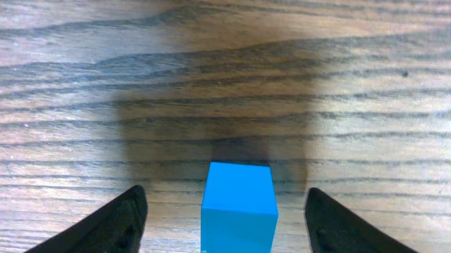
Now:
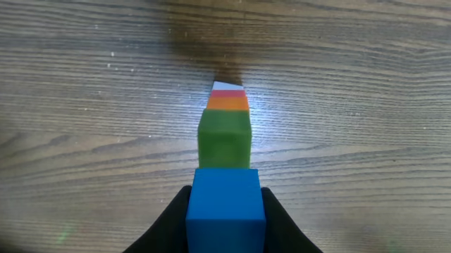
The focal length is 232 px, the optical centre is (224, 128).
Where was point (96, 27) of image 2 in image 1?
out of view
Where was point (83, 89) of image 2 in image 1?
out of view
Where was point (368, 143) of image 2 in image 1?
[322, 13]
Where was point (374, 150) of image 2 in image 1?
[341, 38]
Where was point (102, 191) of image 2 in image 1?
out of view
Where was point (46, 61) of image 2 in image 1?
out of view
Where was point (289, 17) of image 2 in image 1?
out of view
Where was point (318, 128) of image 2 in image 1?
out of view
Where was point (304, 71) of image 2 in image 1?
out of view
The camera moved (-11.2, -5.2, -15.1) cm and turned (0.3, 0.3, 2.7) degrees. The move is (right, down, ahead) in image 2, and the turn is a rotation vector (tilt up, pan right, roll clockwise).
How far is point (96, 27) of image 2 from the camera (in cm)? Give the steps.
Same point in image 1: out of view, so can't triangulate
Estimated depth ≈ 18.6 cm
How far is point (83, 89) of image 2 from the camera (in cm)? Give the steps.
Same point in image 1: out of view, so can't triangulate
Estimated depth ≈ 20.8 cm
